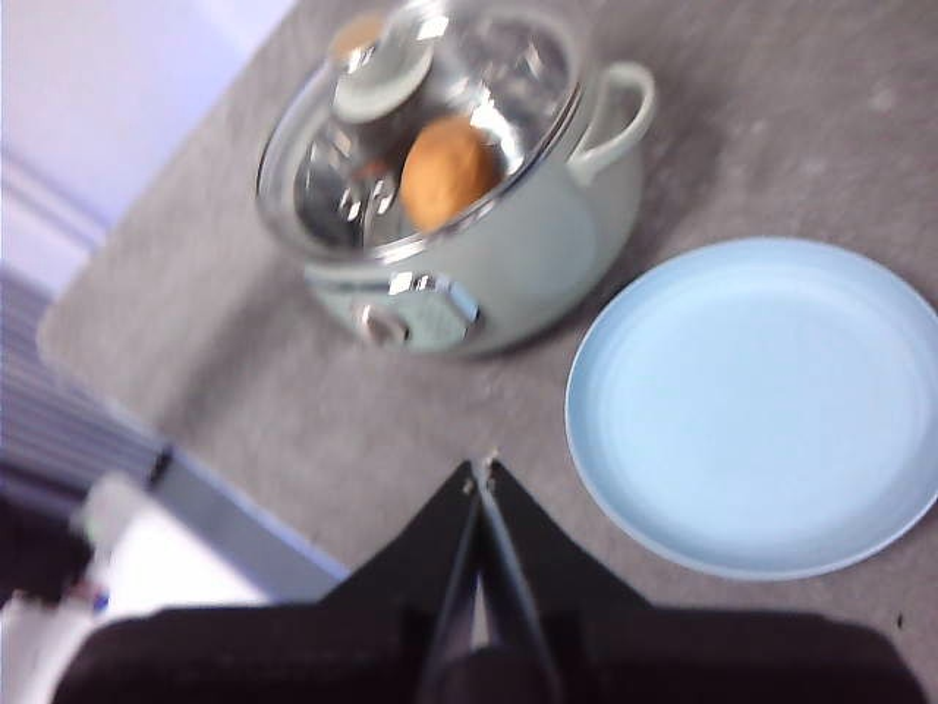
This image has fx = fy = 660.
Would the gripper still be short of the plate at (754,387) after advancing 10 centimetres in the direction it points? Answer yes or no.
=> yes
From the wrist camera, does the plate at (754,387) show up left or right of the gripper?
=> right
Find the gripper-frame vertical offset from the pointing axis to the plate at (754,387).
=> It's 84 millimetres down.
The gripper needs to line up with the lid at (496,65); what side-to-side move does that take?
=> Maybe 12 millimetres right.
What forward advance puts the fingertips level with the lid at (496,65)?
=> Roughly 409 millimetres ahead of the tips.
